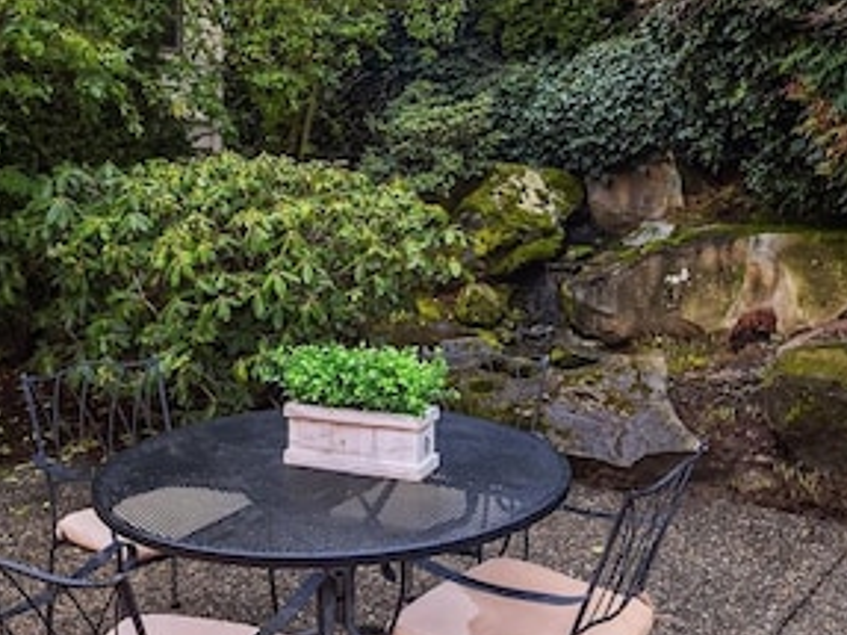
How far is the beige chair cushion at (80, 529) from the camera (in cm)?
280.9
